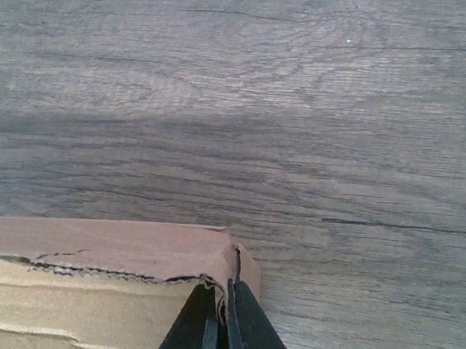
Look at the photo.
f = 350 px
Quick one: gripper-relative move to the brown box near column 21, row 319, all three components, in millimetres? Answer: 77 mm left; 35 mm down; 25 mm forward
